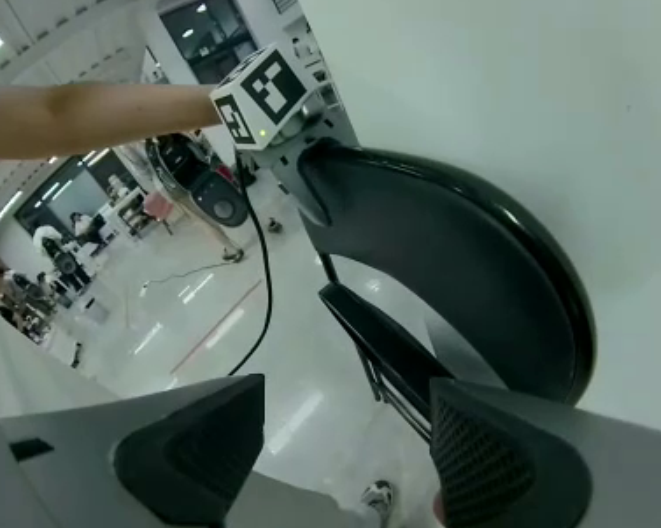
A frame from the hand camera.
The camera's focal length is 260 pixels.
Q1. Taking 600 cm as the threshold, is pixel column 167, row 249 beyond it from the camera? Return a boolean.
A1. false

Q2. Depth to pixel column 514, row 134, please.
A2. about 12.3 cm

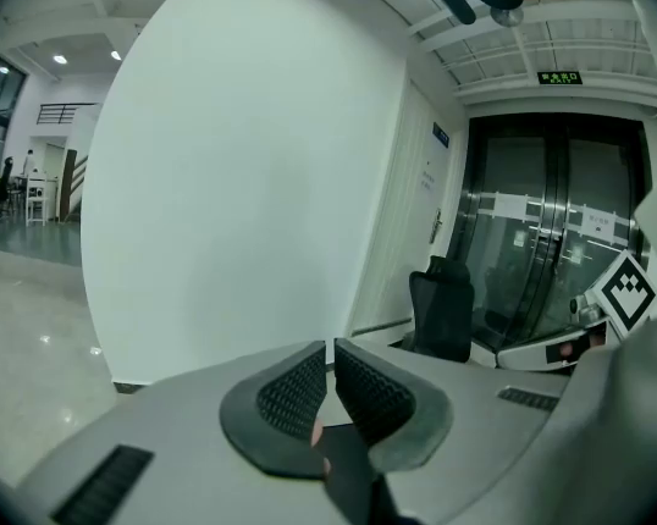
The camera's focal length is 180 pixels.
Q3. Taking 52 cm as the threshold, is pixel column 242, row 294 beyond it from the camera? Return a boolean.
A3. true

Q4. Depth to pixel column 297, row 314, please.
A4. about 103.4 cm

